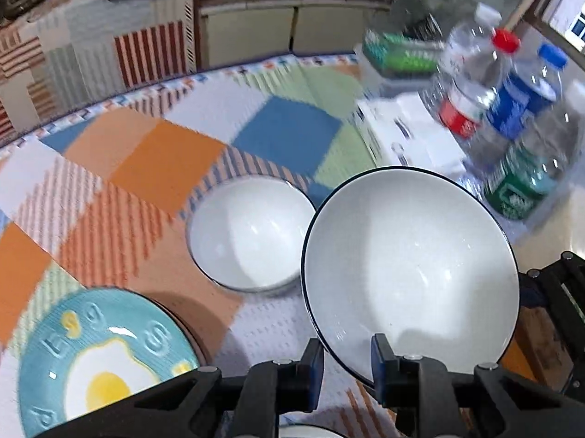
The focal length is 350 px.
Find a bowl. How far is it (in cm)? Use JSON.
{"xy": [247, 230], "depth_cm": 33.7}
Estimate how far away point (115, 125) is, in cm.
39.1
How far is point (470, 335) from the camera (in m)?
0.18
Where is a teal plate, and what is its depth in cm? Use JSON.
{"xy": [105, 345], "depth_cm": 25.4}
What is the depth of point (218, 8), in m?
0.87
